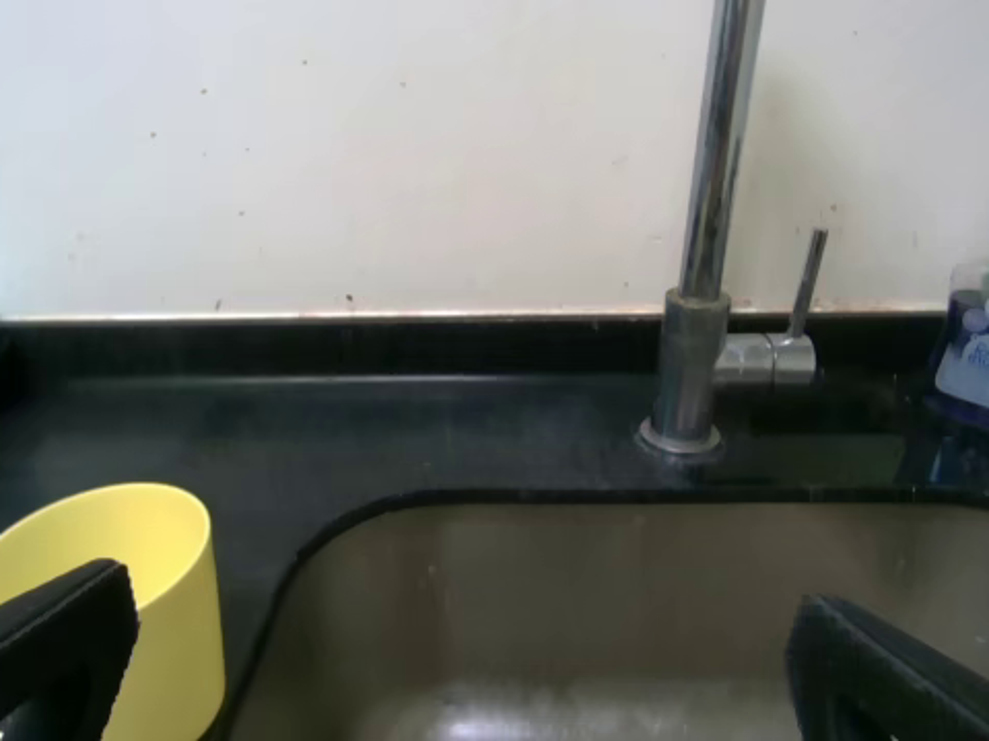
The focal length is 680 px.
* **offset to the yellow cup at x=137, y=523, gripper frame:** left: 13.1 cm, down: 10.3 cm and forward: 13.1 cm
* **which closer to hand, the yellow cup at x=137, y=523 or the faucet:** the yellow cup
